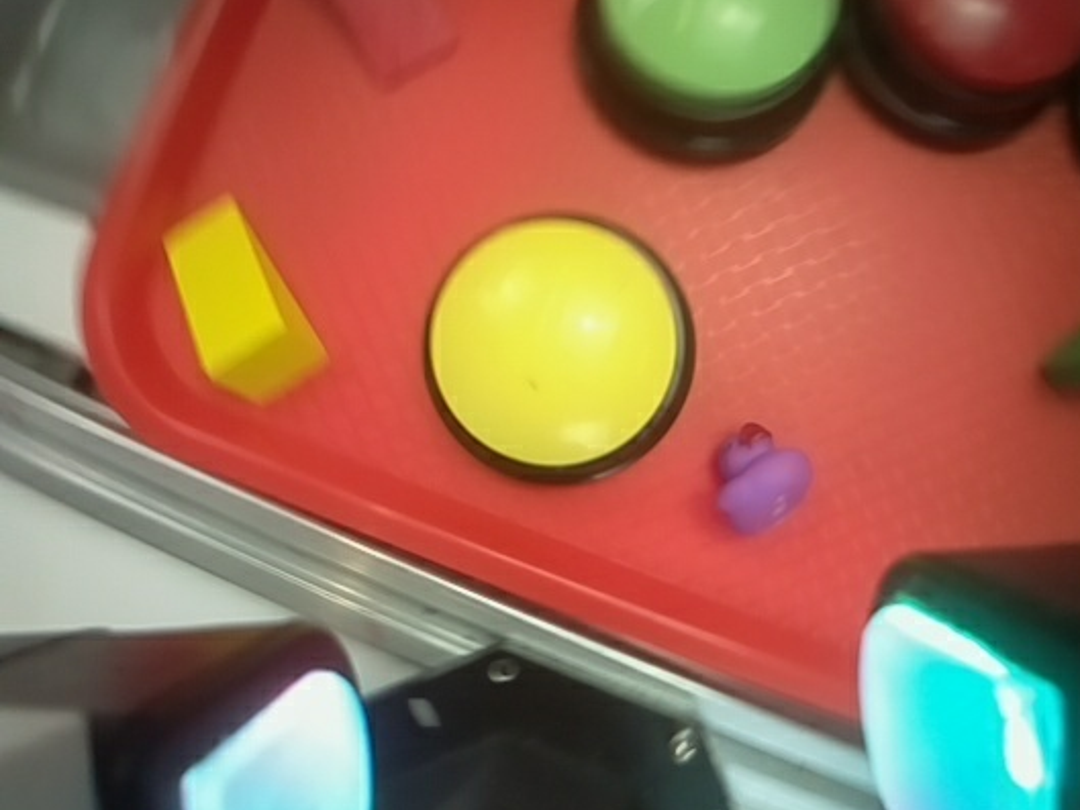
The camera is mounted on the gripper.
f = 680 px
Operator: After a 90-degree counterclockwise rotation of the image, is the purple toy at pixel (768, 478) positioned above or below the yellow button at pixel (560, 345)?
Robot: Above
Operator: In an unaltered print of this photo, which half, right or left, should you tell a friend to check for the purple toy at pixel (768, 478)?
Robot: Right
Operator: Would a sticker reading 'bigger of the pair' be misplaced if it went on the purple toy at pixel (768, 478) rather than the yellow button at pixel (560, 345)?
Robot: Yes
